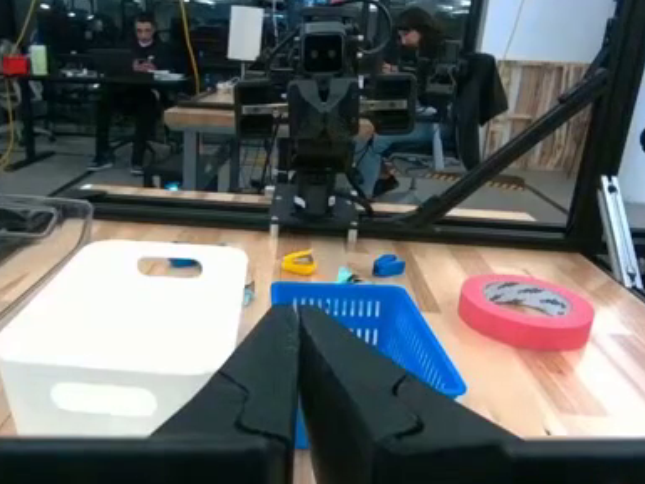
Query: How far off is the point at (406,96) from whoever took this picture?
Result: 23.3 in
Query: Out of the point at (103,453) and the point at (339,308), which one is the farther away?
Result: The point at (339,308)
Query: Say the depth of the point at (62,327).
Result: 14.7 in
